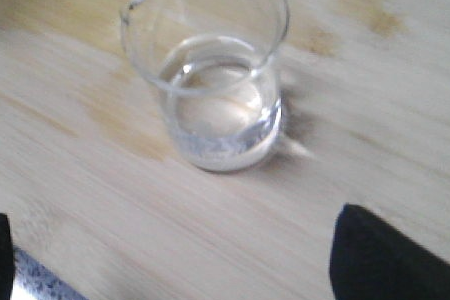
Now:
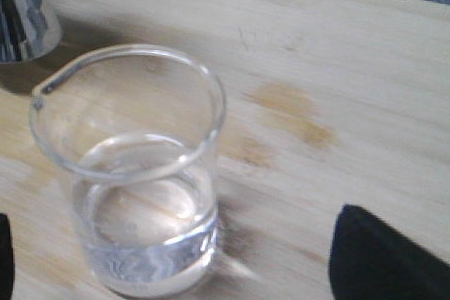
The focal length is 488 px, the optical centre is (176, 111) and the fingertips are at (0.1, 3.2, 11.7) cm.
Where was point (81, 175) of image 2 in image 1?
[163, 89]
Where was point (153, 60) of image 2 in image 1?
out of view
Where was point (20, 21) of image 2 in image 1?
out of view
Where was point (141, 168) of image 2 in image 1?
[216, 65]
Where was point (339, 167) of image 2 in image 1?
[402, 56]
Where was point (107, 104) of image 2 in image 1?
[184, 10]
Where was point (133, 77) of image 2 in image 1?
out of view
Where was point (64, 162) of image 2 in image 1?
[147, 75]
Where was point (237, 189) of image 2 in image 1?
[301, 78]
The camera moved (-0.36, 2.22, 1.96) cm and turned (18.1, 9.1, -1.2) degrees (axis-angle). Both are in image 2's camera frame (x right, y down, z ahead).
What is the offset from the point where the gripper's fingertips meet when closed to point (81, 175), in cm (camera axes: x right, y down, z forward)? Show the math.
Same point in image 1: (163, 89)
Lens distortion: small
With the camera's turn undone = (163, 89) rotated by (-18.1, -9.1, 1.2) degrees = (81, 247)
Disparity in y = 247 - 175 = 72 px
Pixels from centre = 247 - 111 = 136 px
Depth = (focal length × move down - pixels from centre × move ahead) / disparity = (488 × 2.22 - 136 × 1.96) / 72 = (1083.36 - 266.56) / 72 = 816.8 / 72 = 11.3 cm
Right of the camera = (x - centre x) × depth / focal length = (81 - 176) × 11.3 / 488 = -2.2 cm
Down from the camera = (y - centre y) × depth / focal length = (175 - 111) × 11.3 / 488 = 1.5 cm
From the fingertips = (right, down, depth) - fingertips = (-2.2, 1.5, 11.3) - (0.1, 3.2, 11.7) = (-2.3, -1.7, -0.4) cm
Would closing now pinch that exact spot? no
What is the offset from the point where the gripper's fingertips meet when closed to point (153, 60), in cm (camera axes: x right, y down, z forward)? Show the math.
Same point in image 1: out of view, so can't triangulate
Depth by eye ≈ 14.3 cm
Right of the camera = (x - centre x) × depth / focal length = (153 - 176) × 14.3 / 488 = -0.7 cm
Down from the camera = (y - centre y) × depth / focal length = (60 - 111) × 14.3 / 488 = -1.5 cm
From the fingertips = (right, down, depth) - fingertips = (-0.7, -1.5, 14.3) - (0.1, 3.2, 11.7) = (-0.8, -4.7, 2.6) cm
Would closing now pinch that exact spot? no
